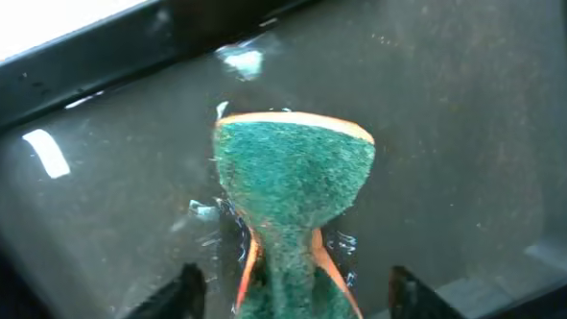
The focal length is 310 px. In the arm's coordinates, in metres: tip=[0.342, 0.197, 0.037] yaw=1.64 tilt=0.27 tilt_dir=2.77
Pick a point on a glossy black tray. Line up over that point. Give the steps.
Glossy black tray: at (488, 125)
Going straight down, the gripper lands at: (289, 264)
Gap right in the picture: about 0.092 m
Gap up in the picture: about 0.046 m
Picture right, in the arm's axes = (cos(yaw), sin(yaw)) = (cos(1.64), sin(1.64)) = (-0.069, 0.998)
Picture up, in the arm's axes = (-sin(yaw), cos(yaw)) = (-0.998, -0.069)
Move = gap right * picture right + gap up * picture up = 0.092 * (-0.069, 0.998) + 0.046 * (-0.998, -0.069) = (-0.052, 0.089) m
Target = tip + move = (0.342, 0.197) + (-0.052, 0.089) = (0.290, 0.286) m
Distance to move = sqrt((-0.052)^2 + 0.089^2) = 0.103 m
Already lined up (within 0.02 m)? 0.103 >= 0.02, so no
